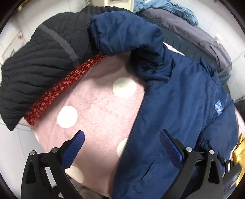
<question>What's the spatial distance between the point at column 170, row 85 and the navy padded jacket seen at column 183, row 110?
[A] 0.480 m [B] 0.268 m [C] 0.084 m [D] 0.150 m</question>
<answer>C</answer>
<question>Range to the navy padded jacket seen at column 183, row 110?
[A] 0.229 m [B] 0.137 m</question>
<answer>A</answer>
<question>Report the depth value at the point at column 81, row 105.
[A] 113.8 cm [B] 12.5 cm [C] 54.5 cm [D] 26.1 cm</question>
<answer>D</answer>
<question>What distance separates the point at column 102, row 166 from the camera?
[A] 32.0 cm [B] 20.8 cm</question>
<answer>B</answer>
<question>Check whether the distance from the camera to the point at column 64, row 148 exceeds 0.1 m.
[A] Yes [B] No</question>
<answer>B</answer>
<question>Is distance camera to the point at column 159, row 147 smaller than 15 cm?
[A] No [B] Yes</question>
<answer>A</answer>
